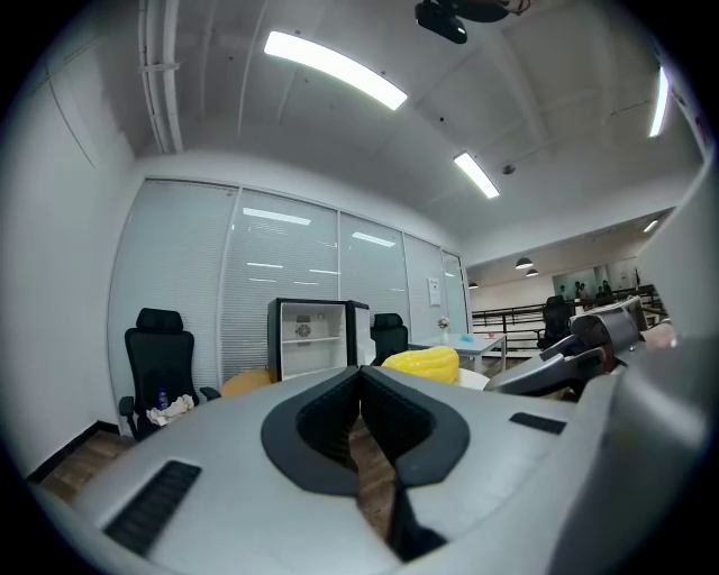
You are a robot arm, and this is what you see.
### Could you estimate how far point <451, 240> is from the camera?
3.43 m.

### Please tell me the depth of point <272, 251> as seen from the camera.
1.40 m.

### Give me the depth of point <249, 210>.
1.33 m.

